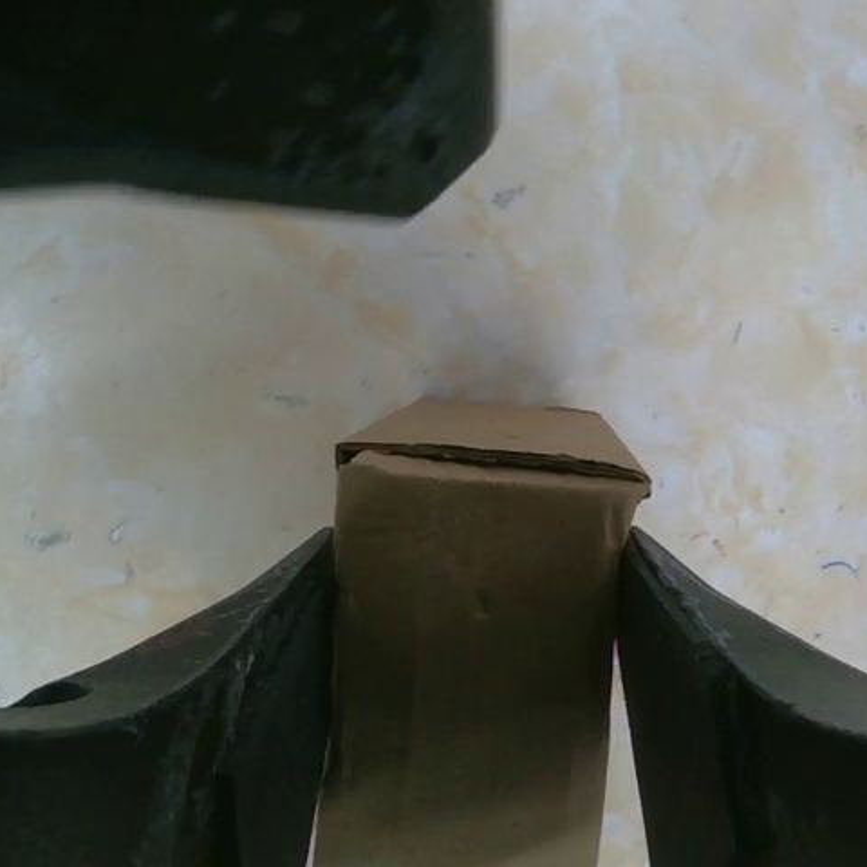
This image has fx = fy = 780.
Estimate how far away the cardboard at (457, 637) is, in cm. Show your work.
Actual span: about 4.5 cm
Edge pixels: (336, 631), (611, 645)
Apparent span = sqrt((611 - 336)^2 + (645 - 631)^2) = 275 px
Depth = focal length * actual span / apparent span = 780 * 4.5 / 275 = 12.8 cm
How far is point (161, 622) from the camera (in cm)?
19.7
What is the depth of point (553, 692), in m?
0.13
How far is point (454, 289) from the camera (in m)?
0.21
